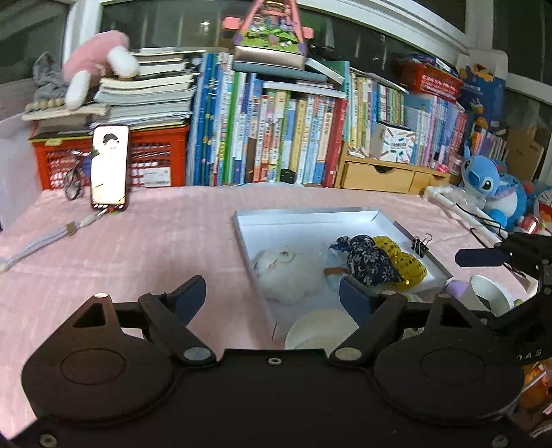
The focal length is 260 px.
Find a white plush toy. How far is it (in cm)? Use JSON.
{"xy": [288, 276], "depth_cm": 29.3}
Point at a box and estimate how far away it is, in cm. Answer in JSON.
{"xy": [392, 143], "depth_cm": 62.3}
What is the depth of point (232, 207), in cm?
48.3
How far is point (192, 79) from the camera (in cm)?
43.0
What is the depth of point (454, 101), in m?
0.632
